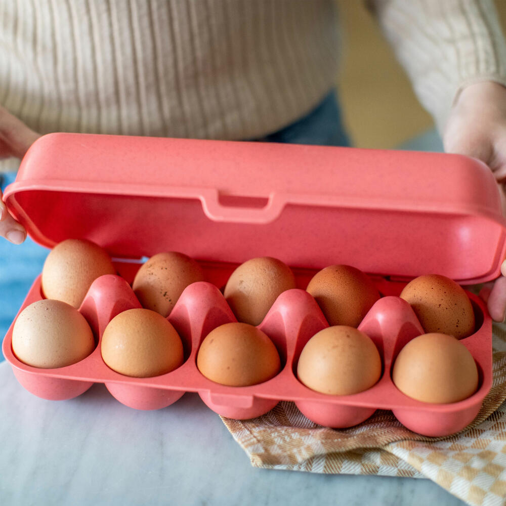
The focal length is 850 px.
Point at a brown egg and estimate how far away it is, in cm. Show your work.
Position in the image: (435, 370)
Opposite edges: (394, 364), (477, 376)
Apparent size = sqrt((477 - 394)**2 + (376 - 364)**2) = 84 px
True size ~ 4.4 cm
Distance from the camera = focal length * true size / apparent size = 850 * 4.4 / 84 = 44.5 cm
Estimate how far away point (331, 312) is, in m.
0.497
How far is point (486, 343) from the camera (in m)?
0.480
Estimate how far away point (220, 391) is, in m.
0.451
